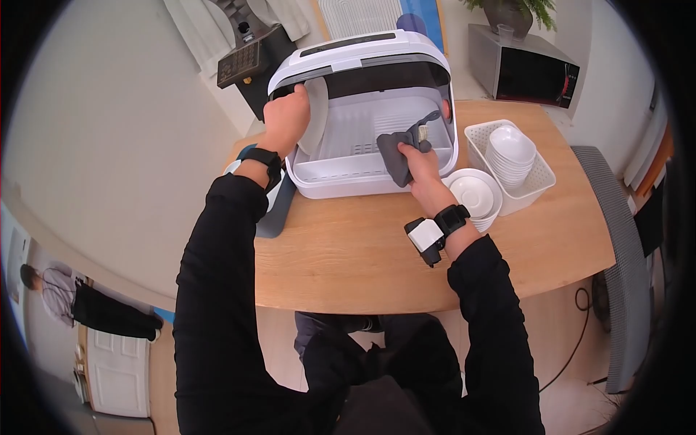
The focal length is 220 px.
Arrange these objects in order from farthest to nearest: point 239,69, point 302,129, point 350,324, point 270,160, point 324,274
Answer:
point 350,324 > point 239,69 > point 324,274 > point 302,129 > point 270,160

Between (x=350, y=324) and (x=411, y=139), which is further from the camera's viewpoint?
(x=350, y=324)

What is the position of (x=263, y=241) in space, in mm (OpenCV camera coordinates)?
(-191, 74, 528)

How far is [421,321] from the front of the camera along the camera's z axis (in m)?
0.570

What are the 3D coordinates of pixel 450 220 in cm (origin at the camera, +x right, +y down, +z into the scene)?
(15.2, 1.2, 27.9)

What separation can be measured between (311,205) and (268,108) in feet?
0.865

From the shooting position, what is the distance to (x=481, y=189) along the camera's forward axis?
0.344 metres

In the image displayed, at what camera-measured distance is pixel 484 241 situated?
0.241 meters

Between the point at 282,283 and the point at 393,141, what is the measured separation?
0.365 m

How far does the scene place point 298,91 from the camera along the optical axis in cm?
33.7

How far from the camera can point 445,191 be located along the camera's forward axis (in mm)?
301

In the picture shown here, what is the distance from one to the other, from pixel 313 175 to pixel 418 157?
0.260 meters

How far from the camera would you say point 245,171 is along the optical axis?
0.894 feet

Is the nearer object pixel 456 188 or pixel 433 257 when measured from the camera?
pixel 433 257

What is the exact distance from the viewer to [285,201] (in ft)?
1.724

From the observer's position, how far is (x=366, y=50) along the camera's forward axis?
12.13 inches

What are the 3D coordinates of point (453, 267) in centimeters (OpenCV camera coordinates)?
(15.4, 7.5, 26.7)

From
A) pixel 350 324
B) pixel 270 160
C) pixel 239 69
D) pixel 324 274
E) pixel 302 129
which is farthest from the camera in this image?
pixel 350 324

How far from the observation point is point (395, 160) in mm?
368

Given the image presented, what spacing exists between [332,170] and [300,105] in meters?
0.202

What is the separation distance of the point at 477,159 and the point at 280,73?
43.8 cm

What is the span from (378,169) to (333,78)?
0.885ft

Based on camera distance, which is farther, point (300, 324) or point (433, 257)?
point (300, 324)
